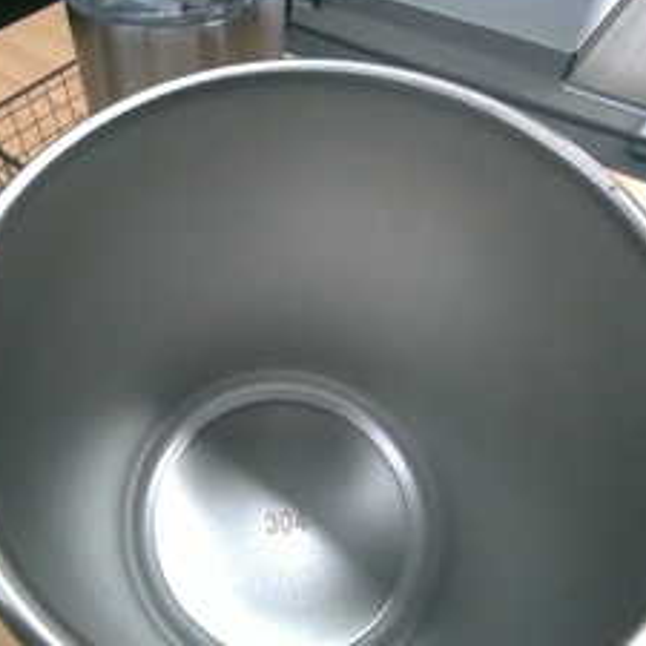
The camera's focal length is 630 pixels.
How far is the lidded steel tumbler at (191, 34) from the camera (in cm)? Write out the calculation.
Actual size ≈ 8.0 cm
Endpoints: (73, 34), (282, 34)
Size in pixels = 282 − 73 = 209 px
Depth = focal length × actual size ÷ size in pixels = 630 × 8.0 ÷ 209 = 24.1 cm
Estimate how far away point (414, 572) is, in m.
0.097
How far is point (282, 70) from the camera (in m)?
0.085
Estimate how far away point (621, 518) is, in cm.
7.0
